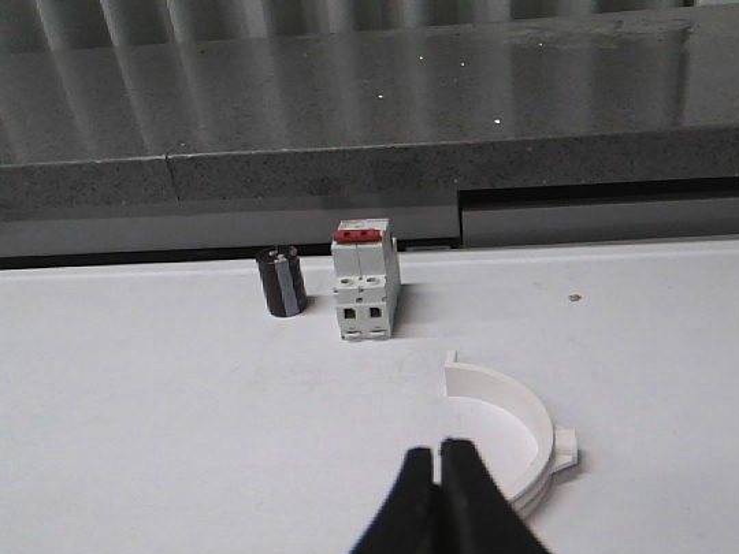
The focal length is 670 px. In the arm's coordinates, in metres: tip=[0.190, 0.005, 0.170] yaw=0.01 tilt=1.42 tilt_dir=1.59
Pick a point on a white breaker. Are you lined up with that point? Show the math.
White breaker: pixel (366, 283)
Going straight down, the gripper lands: below the image
Gap right in the image ≈ -0.060 m
Gap up in the image ≈ 0.318 m
Image right, in the arm's axes = (cos(yaw), sin(yaw)) = (cos(0.01), sin(0.01)) = (1.000, 0.010)
Image up, in the arm's axes = (-sin(yaw), cos(yaw)) = (-0.010, 1.000)
Move = gap right * image right + gap up * image up = -0.060 * (1.000, 0.010) + 0.318 * (-0.010, 1.000) = (-0.063, 0.317) m
Goal = tip + move = (0.190, 0.005) + (-0.063, 0.317) = (0.127, 0.322) m
Distance to move = sqrt((-0.063)^2 + 0.317^2) = 0.323 m
Lined up (within 0.02 m)? 0.323 >= 0.02, so no
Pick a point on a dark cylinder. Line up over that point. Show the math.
Dark cylinder: pixel (283, 283)
Going straight down, the gripper lands: below the image
Gap right in the image ≈ -0.124 m
Gap up in the image ≈ 0.353 m
Image right, in the arm's axes = (cos(yaw), sin(yaw)) = (cos(0.01), sin(0.01)) = (1.000, 0.010)
Image up, in the arm's axes = (-sin(yaw), cos(yaw)) = (-0.010, 1.000)
Move = gap right * image right + gap up * image up = -0.124 * (1.000, 0.010) + 0.353 * (-0.010, 1.000) = (-0.128, 0.352) m
Goal = tip + move = (0.190, 0.005) + (-0.128, 0.352) = (0.062, 0.357) m
Distance to move = sqrt((-0.128)^2 + 0.352^2) = 0.375 m
Already lined up (within 0.02 m)? 0.375 >= 0.02, so no
